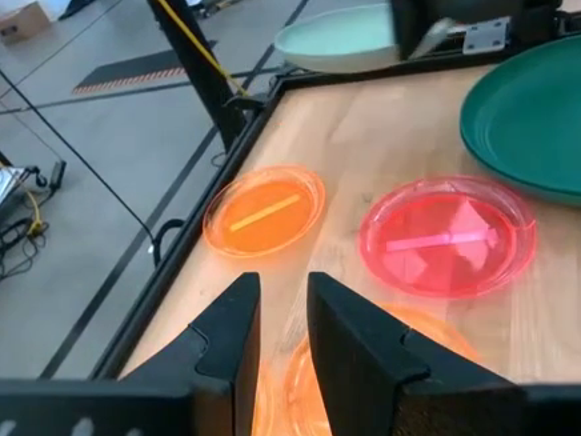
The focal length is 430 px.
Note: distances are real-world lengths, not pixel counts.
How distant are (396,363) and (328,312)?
0.028m

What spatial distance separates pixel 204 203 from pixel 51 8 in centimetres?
683.4

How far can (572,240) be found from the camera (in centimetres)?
40.2

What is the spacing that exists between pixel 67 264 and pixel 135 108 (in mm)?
1532

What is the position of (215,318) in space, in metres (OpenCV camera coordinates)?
(-0.014, 0.018, 0.077)

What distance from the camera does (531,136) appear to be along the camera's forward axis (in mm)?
489

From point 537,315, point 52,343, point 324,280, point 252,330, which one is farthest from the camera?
point 52,343

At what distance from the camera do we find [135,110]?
3.210 meters

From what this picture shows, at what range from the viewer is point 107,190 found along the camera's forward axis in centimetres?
255.1

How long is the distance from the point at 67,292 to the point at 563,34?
6.881ft

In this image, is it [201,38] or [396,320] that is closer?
[396,320]

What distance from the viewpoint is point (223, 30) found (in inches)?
149.95

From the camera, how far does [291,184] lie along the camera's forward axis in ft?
1.883

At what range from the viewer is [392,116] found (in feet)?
2.015

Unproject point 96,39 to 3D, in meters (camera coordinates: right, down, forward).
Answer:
(-2.353, -2.167, 5.021)

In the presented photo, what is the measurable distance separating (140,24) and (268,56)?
2.583 metres

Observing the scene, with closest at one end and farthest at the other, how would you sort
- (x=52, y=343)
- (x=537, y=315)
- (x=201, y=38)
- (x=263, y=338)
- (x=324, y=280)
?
(x=324, y=280), (x=537, y=315), (x=263, y=338), (x=201, y=38), (x=52, y=343)

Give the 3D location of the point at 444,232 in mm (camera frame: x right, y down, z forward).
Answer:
(151, 15, 447)

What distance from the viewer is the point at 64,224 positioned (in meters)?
2.425

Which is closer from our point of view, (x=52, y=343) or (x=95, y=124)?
(x=52, y=343)

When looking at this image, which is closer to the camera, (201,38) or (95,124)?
(201,38)

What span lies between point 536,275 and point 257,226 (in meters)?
0.294

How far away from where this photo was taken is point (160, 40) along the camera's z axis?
164.94 inches
